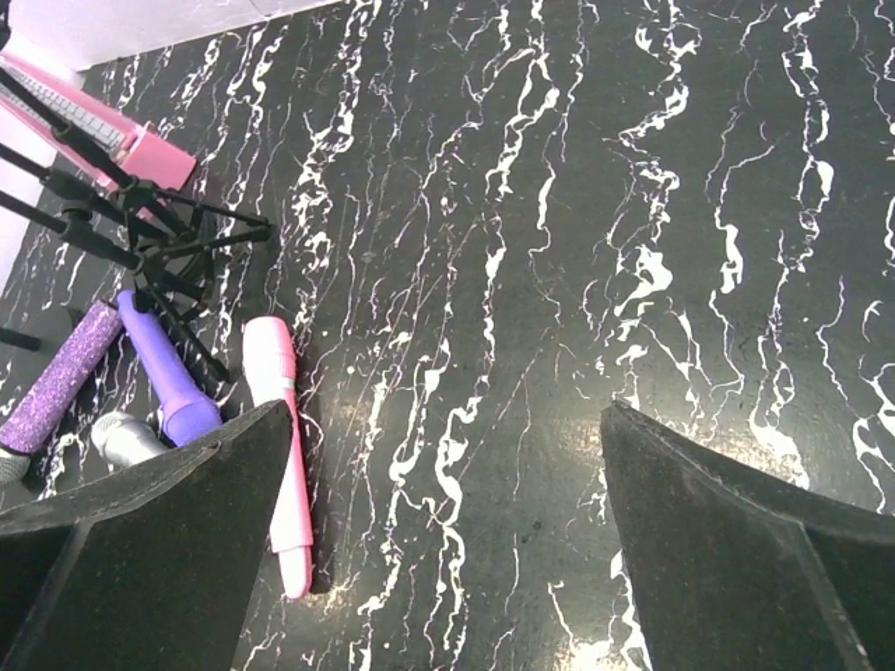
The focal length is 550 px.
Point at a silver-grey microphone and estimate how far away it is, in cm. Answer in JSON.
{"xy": [126, 441], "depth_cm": 51.1}
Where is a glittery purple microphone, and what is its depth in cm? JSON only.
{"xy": [48, 399], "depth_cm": 59.1}
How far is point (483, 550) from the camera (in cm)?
39.3
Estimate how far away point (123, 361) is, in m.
0.61
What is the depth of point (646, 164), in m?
0.43
